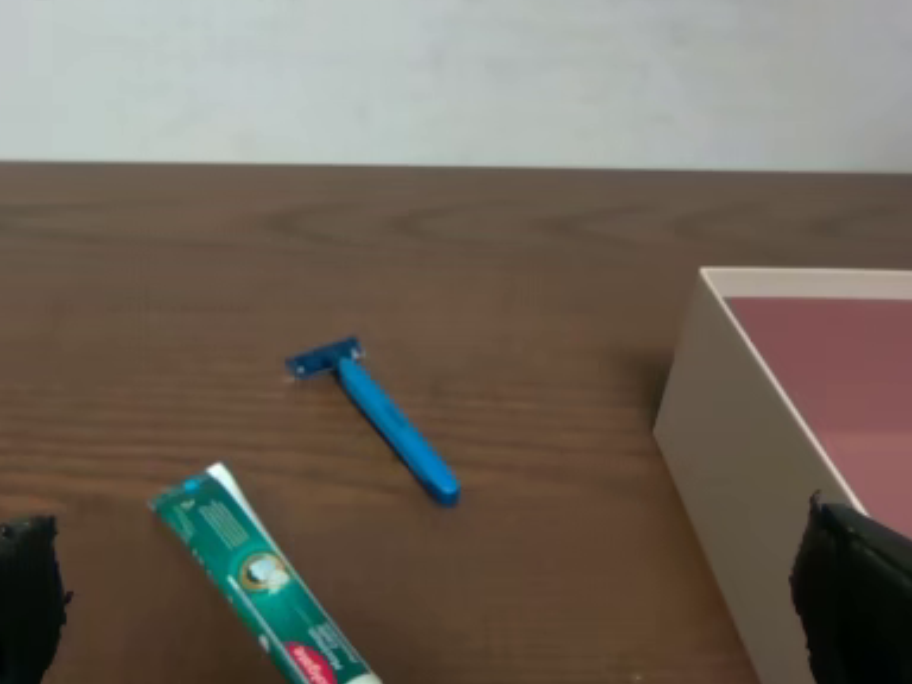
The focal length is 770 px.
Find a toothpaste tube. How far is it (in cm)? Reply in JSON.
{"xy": [205, 511], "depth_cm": 29.8}
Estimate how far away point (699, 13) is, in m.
0.575
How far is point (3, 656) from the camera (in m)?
0.082
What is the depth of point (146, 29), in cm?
55.1
